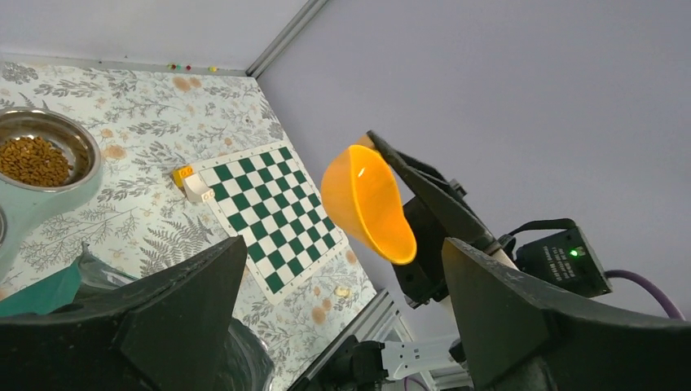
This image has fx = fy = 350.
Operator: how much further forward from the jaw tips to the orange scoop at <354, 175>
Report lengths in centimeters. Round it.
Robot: ~6 centimeters
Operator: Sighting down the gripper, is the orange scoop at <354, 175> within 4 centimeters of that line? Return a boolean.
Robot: True
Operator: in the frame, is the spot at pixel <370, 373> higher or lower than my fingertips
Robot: Lower
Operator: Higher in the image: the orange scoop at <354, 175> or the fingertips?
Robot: The orange scoop at <354, 175>
